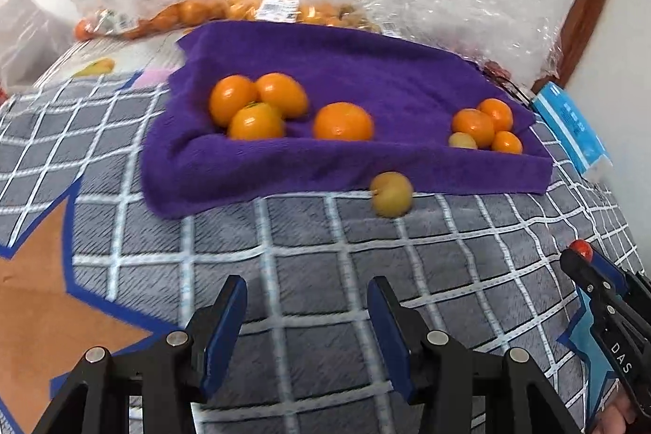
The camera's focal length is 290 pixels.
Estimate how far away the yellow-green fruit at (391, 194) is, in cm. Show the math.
True span ≈ 2.7 cm
Opposite edges: (391, 172), (391, 218)
Span in pixels = 218 − 172 = 46 px
Distance from the camera = focal length × true span / span in pixels = 290 × 2.7 / 46 = 17.0 cm
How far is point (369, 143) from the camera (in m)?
0.157
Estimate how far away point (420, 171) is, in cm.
17.5
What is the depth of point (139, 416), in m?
0.083
